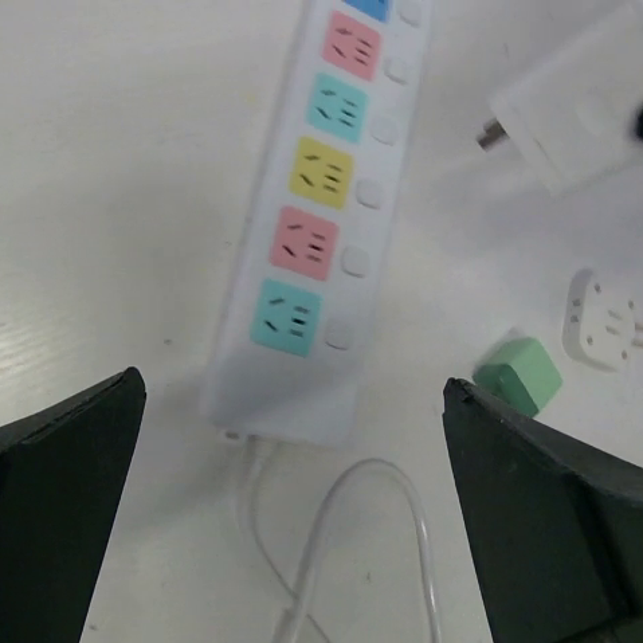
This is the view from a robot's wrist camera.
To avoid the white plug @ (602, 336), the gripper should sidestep left.
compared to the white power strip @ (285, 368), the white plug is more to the right in this shot.
